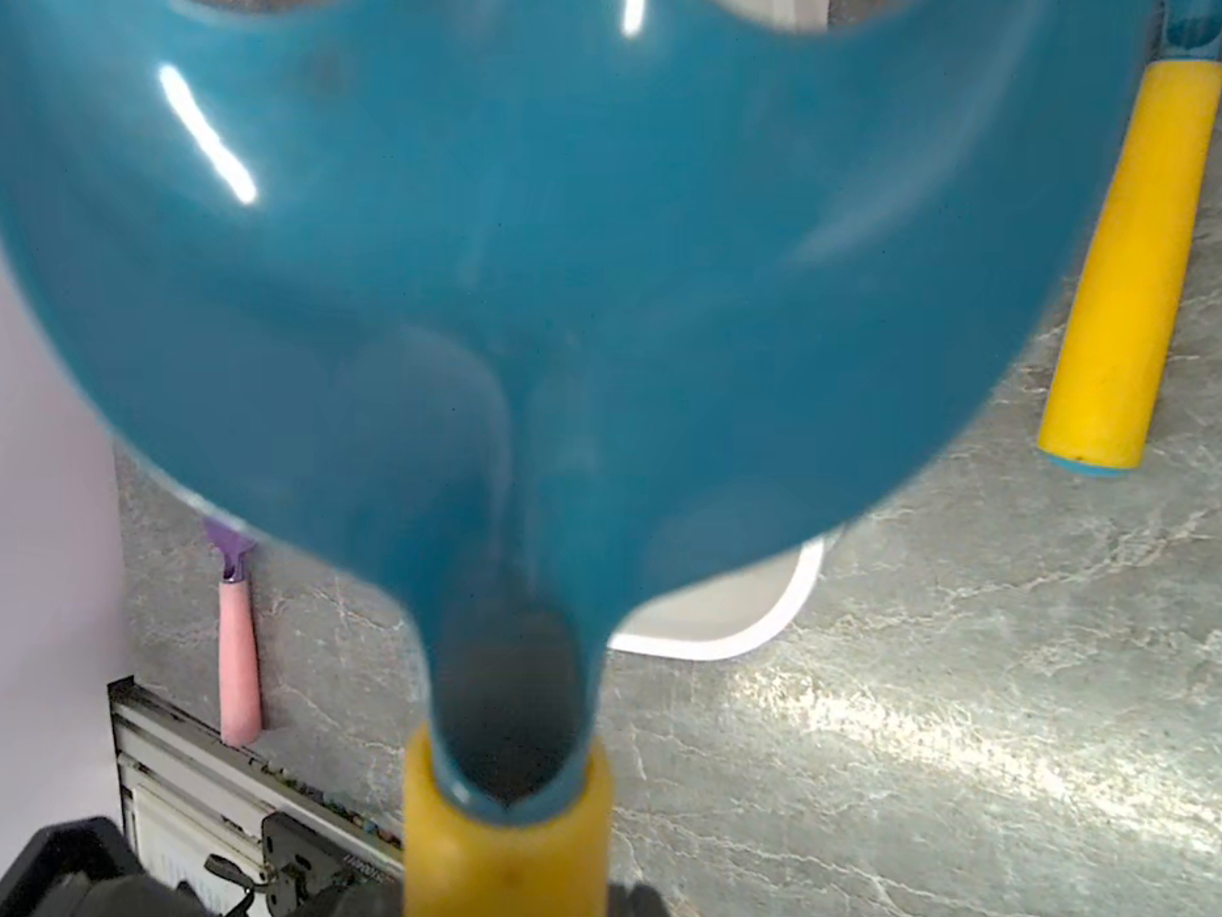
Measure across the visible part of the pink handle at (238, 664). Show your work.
Real span ≈ 9.9 cm
Edge pixels: (235, 580), (242, 745)
Span in pixels = √((242 − 235)² + (745 − 580)²) = 165 px
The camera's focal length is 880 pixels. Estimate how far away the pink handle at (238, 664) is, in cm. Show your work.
Distance = focal length × real span / span in pixels = 880 × 9.9 / 165 = 52.8 cm
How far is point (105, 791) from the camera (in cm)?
70.4
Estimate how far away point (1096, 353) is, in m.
0.237
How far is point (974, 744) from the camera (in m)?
0.292
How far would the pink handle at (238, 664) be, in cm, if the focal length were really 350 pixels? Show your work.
Distance = focal length × real span / span in pixels = 350 × 9.9 / 165 = 21.0 cm
